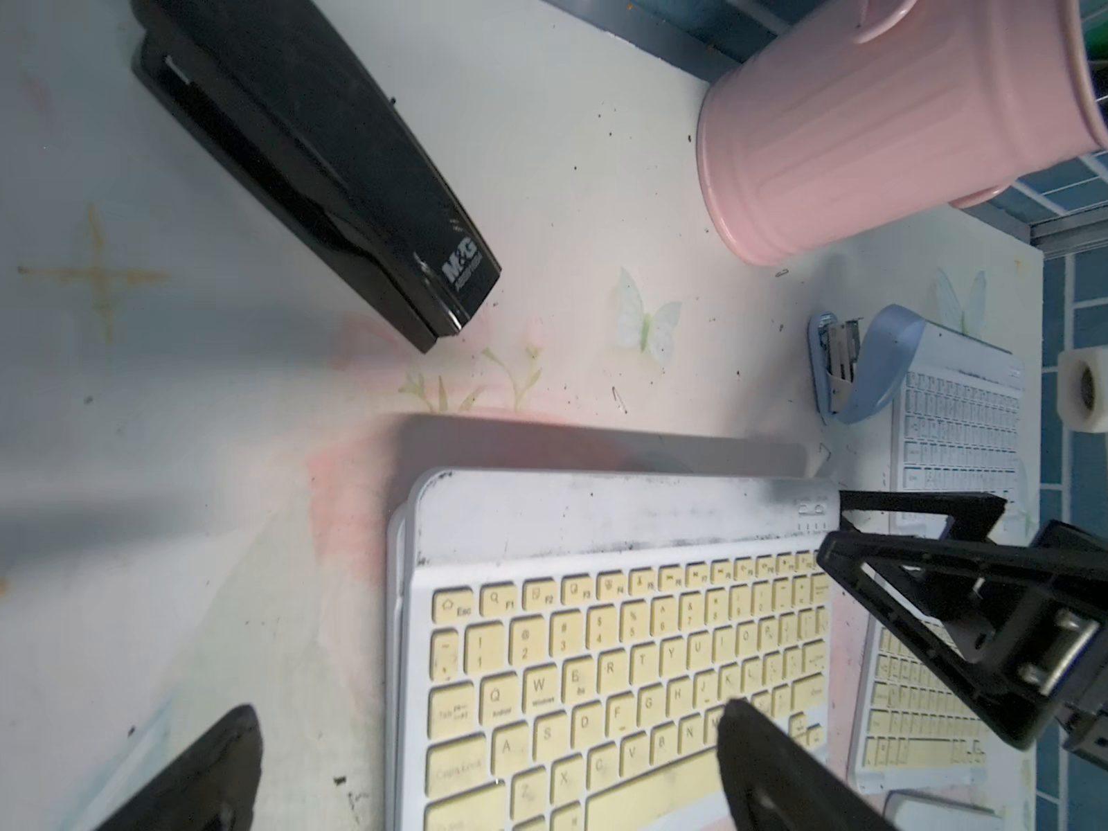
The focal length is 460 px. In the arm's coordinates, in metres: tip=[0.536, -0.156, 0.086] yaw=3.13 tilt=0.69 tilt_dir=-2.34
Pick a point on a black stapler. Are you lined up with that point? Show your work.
Black stapler: pixel (329, 165)
Spot straight below the gripper: (406, 624)
Offset right in the picture ~ -0.025 m
Offset up in the picture ~ 0.112 m
Picture right, in the arm's axes = (cos(yaw), sin(yaw)) = (cos(3.13), sin(3.13)) = (-1.000, 0.012)
Picture up, in the arm's axes = (-sin(yaw), cos(yaw)) = (-0.012, -1.000)
Move = offset right * picture right + offset up * picture up = -0.025 * (-1.000, 0.012) + 0.112 * (-0.012, -1.000) = (0.024, -0.112) m
Target = tip + move = (0.536, -0.156) + (0.024, -0.112) = (0.560, -0.268) m
Distance to move = sqrt(0.024**2 + (-0.112)**2) = 0.115 m
Lined up (within 0.02 m)? 0.115 >= 0.02, so no
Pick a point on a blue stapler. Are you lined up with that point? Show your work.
Blue stapler: pixel (862, 366)
Spot straight below the gripper: (406, 624)
Offset right in the picture ~ 0.252 m
Offset up in the picture ~ 0.091 m
Picture right, in the arm's axes = (cos(yaw), sin(yaw)) = (cos(3.13), sin(3.13)) = (-1.000, 0.012)
Picture up, in the arm's axes = (-sin(yaw), cos(yaw)) = (-0.012, -1.000)
Move = offset right * picture right + offset up * picture up = 0.252 * (-1.000, 0.012) + 0.091 * (-0.012, -1.000) = (-0.253, -0.088) m
Target = tip + move = (0.536, -0.156) + (-0.253, -0.088) = (0.283, -0.244) m
Distance to move = sqrt((-0.253)**2 + (-0.088)**2) = 0.268 m
Lined up (within 0.02 m)? 0.268 >= 0.02, so no
